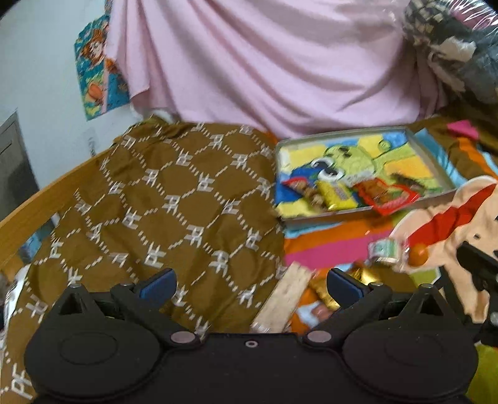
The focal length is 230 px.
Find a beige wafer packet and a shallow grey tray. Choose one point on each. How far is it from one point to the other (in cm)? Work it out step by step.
Beige wafer packet: pixel (286, 298), depth ≈ 26.7 cm
Shallow grey tray: pixel (339, 215), depth ≈ 36.3 cm
Gap across the image ≈ 14.3 cm
Depth gap = 36.3 - 26.7 = 9.6 cm
Distance = √(gap across the image² + depth gap²) = √(14.3² + 9.6²) = 17.2 cm
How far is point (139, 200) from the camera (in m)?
0.357
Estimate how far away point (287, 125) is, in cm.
57.1
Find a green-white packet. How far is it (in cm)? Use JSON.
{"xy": [384, 250], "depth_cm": 31.2}
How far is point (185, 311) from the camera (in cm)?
26.8
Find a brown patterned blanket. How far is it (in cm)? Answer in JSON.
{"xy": [174, 199], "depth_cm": 38.1}
